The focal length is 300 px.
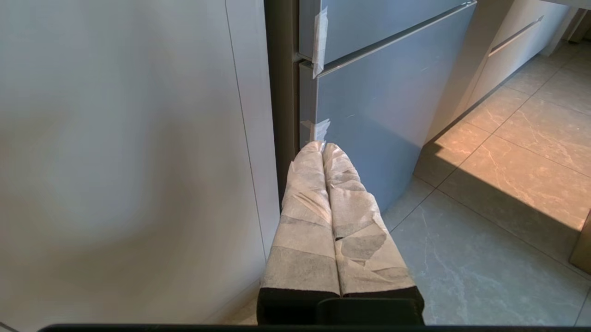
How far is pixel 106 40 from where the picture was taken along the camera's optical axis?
33.4cm

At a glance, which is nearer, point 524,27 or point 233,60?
point 233,60

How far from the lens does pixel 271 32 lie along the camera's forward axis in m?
0.52

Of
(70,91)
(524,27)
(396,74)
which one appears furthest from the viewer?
(524,27)

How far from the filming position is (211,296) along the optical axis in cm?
81.5

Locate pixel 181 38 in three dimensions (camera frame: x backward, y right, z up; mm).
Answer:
(-391, -145, 168)

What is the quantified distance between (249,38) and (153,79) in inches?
6.23

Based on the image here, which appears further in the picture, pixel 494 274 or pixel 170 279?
pixel 494 274

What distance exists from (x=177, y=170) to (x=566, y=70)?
8.864 ft

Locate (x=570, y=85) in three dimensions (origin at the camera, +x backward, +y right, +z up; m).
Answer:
(-1.958, 1.801, 0.539)

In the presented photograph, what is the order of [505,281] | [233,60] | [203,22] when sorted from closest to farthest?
1. [203,22]
2. [233,60]
3. [505,281]

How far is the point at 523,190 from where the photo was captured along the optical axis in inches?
53.53

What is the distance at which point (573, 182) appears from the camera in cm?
139.1

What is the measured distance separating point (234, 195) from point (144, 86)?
1.037ft

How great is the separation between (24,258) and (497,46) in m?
1.82

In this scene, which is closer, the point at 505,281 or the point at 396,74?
the point at 396,74

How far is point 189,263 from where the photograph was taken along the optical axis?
668mm

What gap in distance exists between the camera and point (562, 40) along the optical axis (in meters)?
2.38

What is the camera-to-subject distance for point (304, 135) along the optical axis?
620 mm

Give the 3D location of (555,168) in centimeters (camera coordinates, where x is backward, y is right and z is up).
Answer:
(-145.2, 126.5, -0.4)

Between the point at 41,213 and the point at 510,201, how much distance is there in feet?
5.17

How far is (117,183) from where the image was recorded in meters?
0.44

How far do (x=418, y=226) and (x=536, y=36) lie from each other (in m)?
1.61
